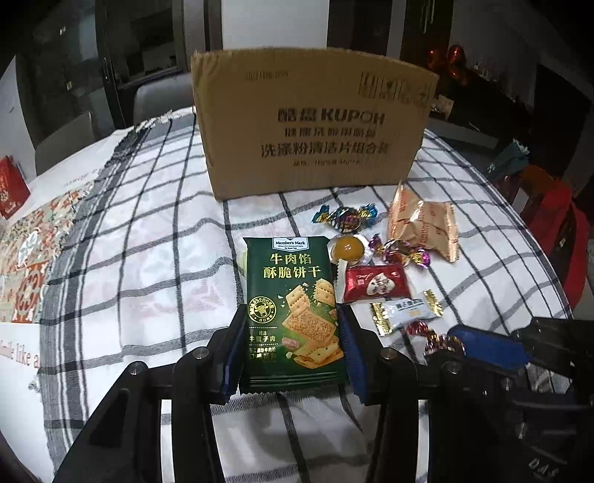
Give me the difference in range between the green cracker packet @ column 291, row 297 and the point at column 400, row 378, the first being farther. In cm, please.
Something like 5.0 centimeters.
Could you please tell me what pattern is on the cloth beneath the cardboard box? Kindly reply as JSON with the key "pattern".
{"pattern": "checked"}
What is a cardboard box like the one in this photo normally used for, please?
Packing and shipping goods
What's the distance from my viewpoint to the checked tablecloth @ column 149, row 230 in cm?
The checked tablecloth @ column 149, row 230 sits about 20.7 centimeters away.
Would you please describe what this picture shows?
A black gripper reaches towards a green packet of crackers on a cloth-covered table, with small wrapped sweets beside it and a cardboard box behind.
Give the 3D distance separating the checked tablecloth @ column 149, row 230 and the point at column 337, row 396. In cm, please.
Roughly 23.1 centimeters in a straight line.
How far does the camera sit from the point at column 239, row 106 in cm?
That's 15.3 centimeters.
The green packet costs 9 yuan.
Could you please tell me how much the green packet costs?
9 yuan
